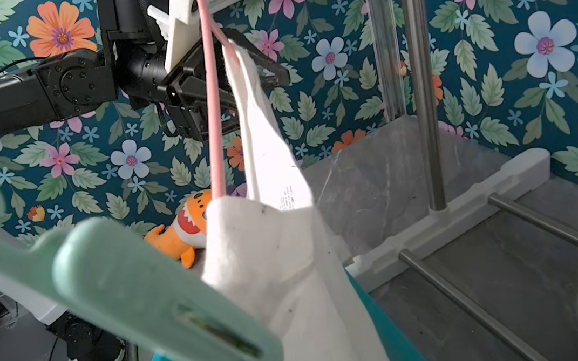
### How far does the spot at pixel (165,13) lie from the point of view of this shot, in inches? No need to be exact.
12 inches

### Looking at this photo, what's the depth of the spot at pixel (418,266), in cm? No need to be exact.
54 centimeters

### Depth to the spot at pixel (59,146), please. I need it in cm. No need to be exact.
72 centimeters

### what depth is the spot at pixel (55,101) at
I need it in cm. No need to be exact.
36 centimeters

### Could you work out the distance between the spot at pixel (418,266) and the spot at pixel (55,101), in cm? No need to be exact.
50 centimeters

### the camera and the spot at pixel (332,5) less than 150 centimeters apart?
Yep

